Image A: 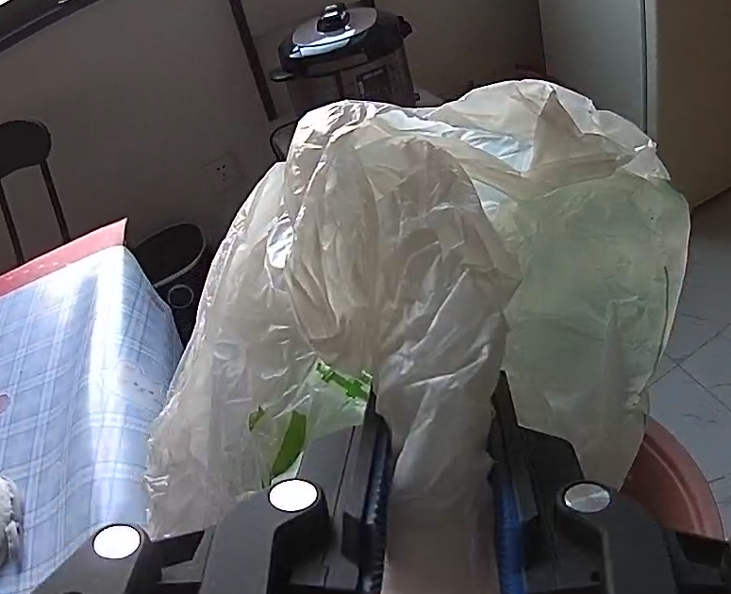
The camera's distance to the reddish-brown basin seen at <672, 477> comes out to 30.5cm.
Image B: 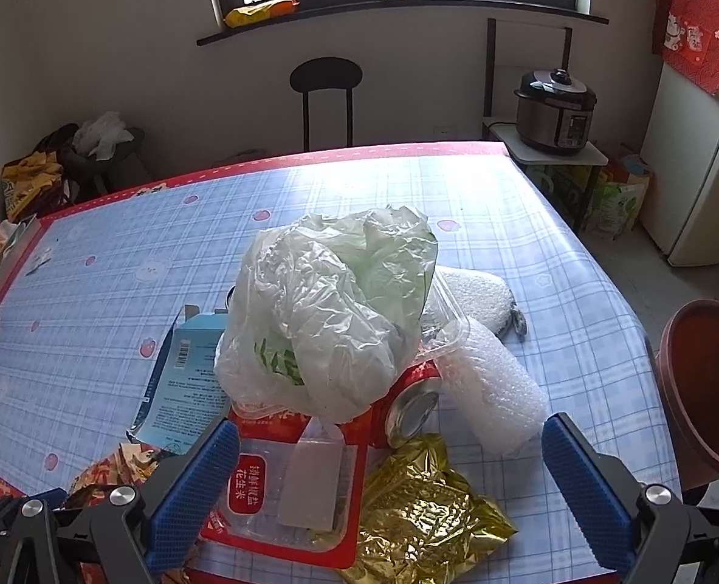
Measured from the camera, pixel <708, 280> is 117.8cm away.
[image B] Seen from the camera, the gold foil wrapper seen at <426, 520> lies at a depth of 23.8cm.
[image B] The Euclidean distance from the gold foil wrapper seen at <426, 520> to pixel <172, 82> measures 153.3cm.
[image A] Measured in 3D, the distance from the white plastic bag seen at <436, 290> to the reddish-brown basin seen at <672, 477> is 28.7cm.
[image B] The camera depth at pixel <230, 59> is 111.8cm.
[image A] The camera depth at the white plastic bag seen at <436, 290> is 10.4cm.
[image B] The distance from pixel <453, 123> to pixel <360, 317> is 145.0cm.
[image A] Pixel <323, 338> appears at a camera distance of 11.9cm.
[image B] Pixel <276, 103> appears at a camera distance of 128.1cm.
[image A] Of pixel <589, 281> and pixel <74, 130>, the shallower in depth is pixel <589, 281>.
